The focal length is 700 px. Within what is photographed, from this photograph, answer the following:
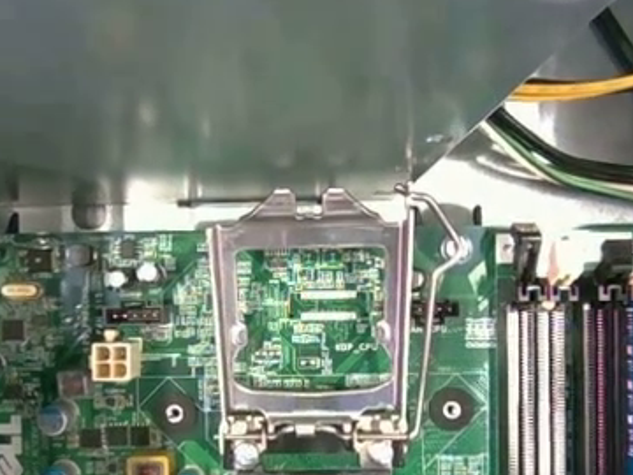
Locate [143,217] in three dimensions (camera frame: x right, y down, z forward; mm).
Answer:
(-48, -5, 193)

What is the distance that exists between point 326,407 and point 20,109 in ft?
0.368

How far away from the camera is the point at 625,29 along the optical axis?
208 mm

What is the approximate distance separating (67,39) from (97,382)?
0.424 ft

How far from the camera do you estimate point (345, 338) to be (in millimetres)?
187

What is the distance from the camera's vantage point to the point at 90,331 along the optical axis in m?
0.184

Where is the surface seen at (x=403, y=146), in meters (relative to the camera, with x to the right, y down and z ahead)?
(0.016, -0.017, 0.133)

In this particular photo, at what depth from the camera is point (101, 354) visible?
0.174 meters

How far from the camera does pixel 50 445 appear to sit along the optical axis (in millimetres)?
182

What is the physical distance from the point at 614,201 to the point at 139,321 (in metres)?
0.134

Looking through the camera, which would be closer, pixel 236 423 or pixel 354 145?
pixel 354 145

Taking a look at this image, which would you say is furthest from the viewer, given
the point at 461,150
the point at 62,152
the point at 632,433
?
the point at 461,150

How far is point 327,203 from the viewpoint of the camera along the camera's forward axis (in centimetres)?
16.1

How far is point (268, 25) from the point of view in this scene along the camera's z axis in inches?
2.82

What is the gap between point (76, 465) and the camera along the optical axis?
0.181 metres

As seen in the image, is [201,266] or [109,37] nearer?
[109,37]

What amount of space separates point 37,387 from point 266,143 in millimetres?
105
